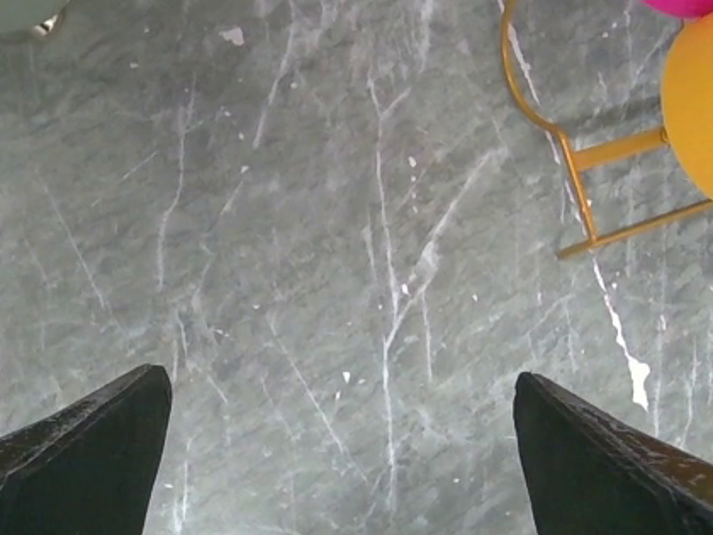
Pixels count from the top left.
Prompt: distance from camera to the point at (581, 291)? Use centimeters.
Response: The camera is 46.2 centimeters from the point at (581, 291).

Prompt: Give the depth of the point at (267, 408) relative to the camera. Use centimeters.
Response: 40.6 centimeters or so.

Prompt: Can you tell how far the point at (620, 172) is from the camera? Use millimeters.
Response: About 474 millimeters from the camera.

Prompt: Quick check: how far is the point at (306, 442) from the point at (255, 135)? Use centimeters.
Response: Looks like 19.3 centimeters.

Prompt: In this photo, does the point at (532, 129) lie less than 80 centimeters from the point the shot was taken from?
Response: yes

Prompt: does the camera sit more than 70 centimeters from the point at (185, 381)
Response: no

